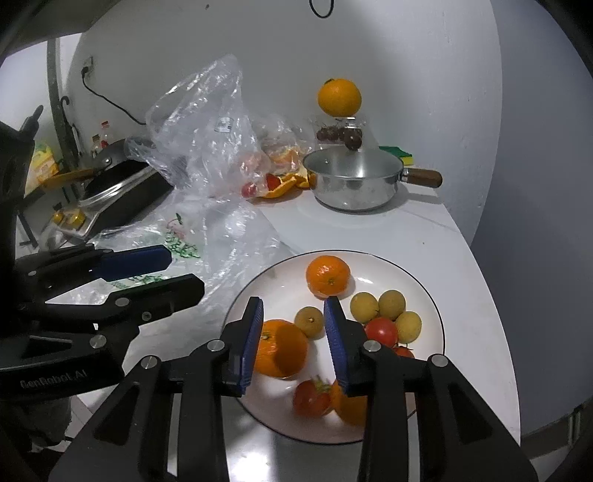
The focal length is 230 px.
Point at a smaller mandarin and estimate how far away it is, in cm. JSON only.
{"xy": [328, 276], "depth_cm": 19.4}
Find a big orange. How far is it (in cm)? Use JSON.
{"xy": [339, 97], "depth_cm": 39.5}
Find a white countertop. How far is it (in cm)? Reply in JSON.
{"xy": [461, 243], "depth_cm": 25.8}
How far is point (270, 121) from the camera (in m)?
0.46
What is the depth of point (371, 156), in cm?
36.1
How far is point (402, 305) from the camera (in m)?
0.17
